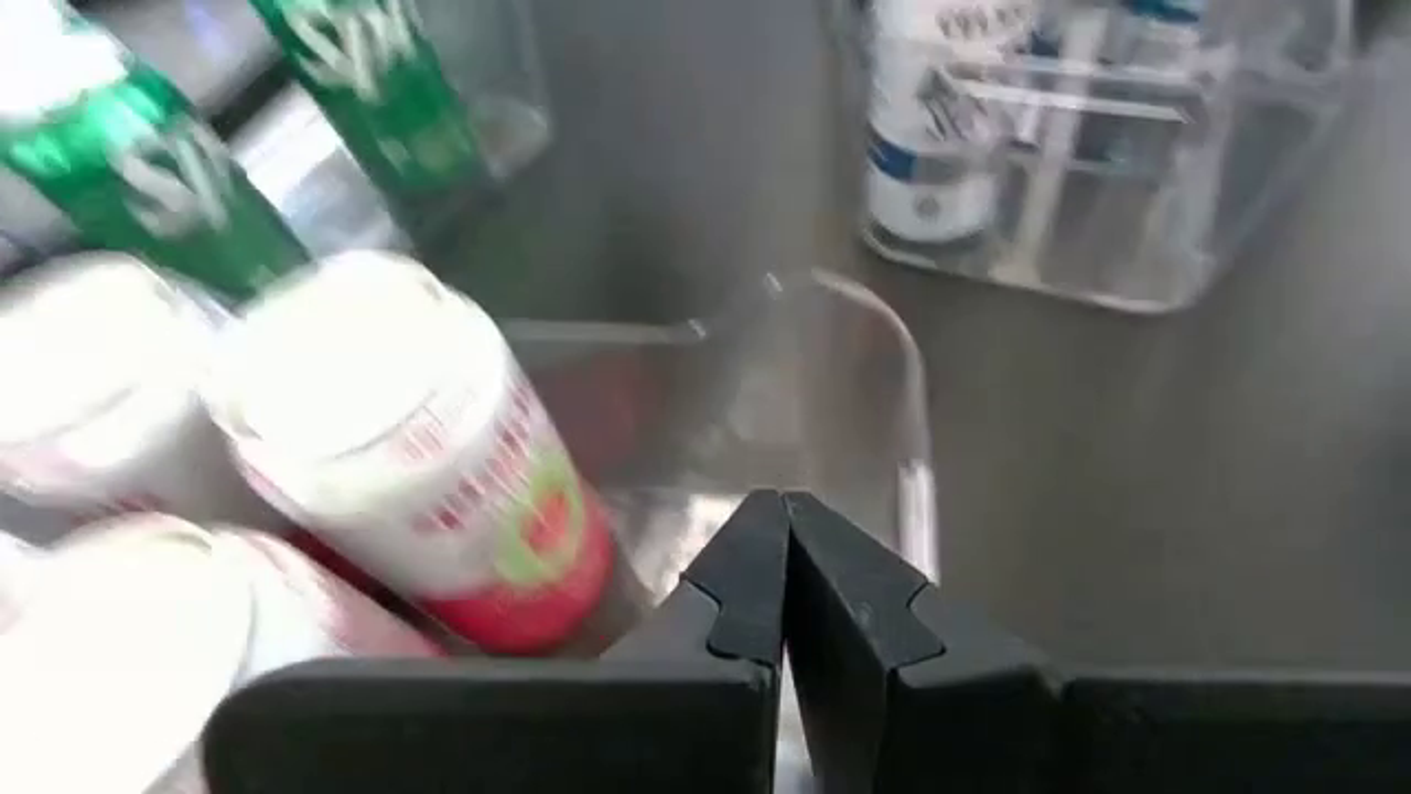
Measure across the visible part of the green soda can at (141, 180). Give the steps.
True size ≈ 6.3 cm
Opposite edges: (89, 238), (197, 119)
Size in pixels = sqrt((197 - 89)^2 + (238 - 119)^2) = 161 px
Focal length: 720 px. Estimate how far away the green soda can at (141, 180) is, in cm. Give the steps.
Distance from the camera = focal length * true size / size in pixels = 720 * 6.3 / 161 = 28.2 cm
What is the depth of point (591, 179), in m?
0.384
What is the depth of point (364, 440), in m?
0.153
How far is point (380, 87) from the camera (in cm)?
34.8
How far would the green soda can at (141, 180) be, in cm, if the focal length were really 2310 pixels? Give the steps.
Distance from the camera = focal length * true size / size in pixels = 2310 * 6.3 / 161 = 90.4 cm
